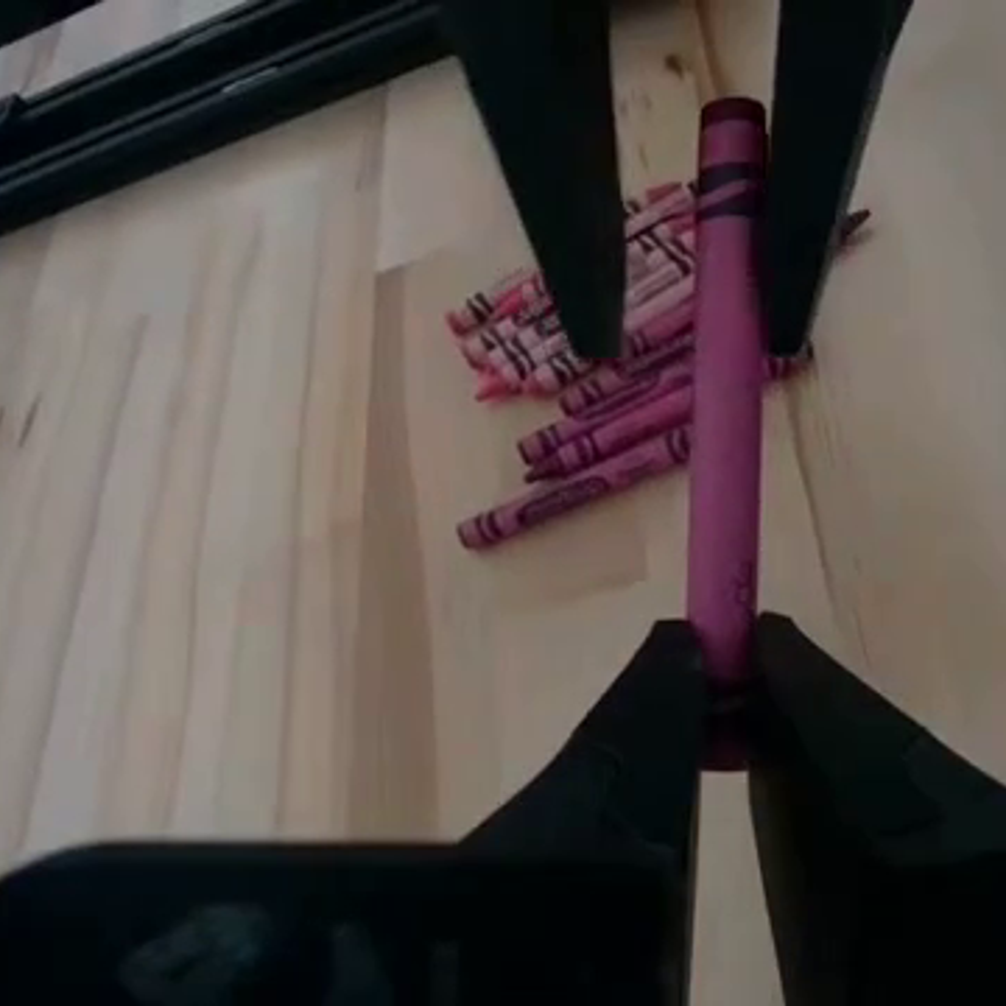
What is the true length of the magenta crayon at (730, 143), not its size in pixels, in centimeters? Estimated 6.9 cm.
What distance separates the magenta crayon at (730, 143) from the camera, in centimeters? 10.8 cm from the camera.
